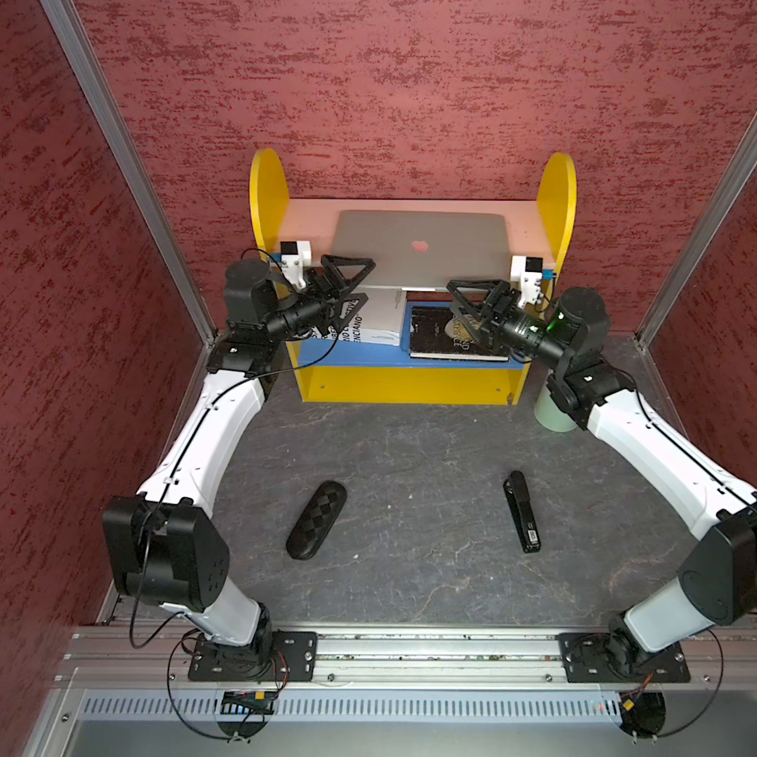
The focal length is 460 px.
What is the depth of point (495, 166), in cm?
91.2
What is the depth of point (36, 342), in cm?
69.0
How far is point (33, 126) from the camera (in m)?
0.684
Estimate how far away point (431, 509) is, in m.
0.926
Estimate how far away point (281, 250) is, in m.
0.697
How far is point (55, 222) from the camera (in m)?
0.727
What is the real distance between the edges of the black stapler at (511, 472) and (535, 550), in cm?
14.9
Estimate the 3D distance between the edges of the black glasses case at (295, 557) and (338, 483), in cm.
15.6
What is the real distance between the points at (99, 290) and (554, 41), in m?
0.895
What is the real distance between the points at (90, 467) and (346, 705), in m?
0.591
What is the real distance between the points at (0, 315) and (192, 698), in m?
0.638
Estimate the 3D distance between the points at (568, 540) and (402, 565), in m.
0.325
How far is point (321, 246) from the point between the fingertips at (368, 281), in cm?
14.3
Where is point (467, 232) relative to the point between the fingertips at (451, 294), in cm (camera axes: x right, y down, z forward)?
4.0, -13.0, 11.1
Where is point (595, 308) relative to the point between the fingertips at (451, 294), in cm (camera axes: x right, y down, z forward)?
16.4, 4.3, -14.1
